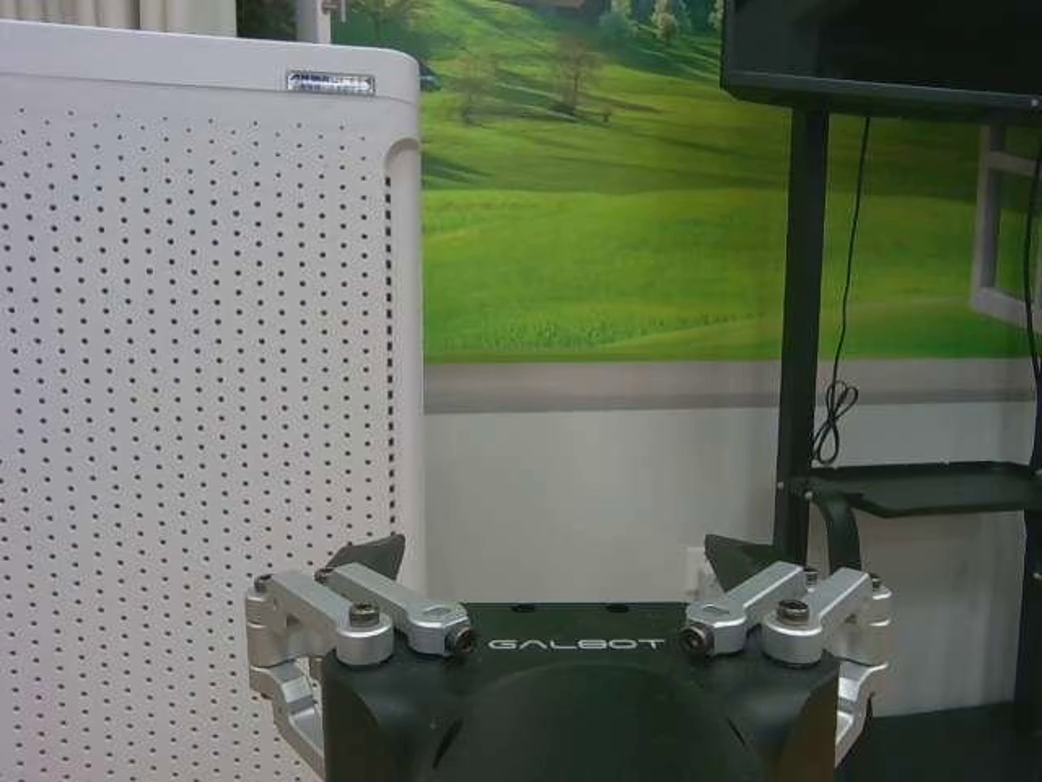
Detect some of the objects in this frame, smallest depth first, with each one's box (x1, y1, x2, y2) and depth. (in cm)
white perforated metal panel: [0, 23, 423, 782]; 53.3 cm
black flat screen tv: [721, 0, 1042, 124]; 89.3 cm
black tv stand: [773, 109, 1042, 731]; 100.1 cm
green landscape mural: [334, 0, 1024, 362]; 109.7 cm
black power cable: [812, 116, 871, 466]; 117.8 cm

